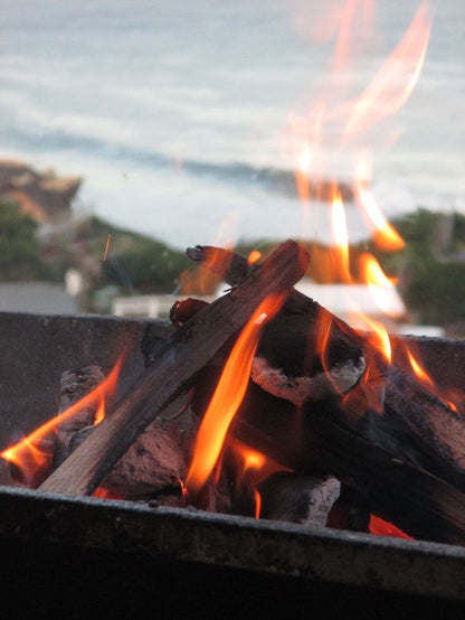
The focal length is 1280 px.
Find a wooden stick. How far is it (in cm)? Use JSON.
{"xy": [176, 370], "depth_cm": 92.7}
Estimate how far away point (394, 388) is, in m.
1.006
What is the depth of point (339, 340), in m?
0.961
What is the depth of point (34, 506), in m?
0.771
